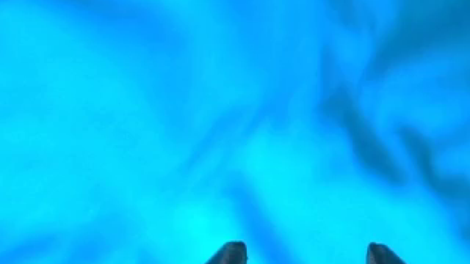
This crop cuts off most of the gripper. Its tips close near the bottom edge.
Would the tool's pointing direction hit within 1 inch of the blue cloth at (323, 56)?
yes
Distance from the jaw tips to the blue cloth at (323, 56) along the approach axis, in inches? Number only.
2.7
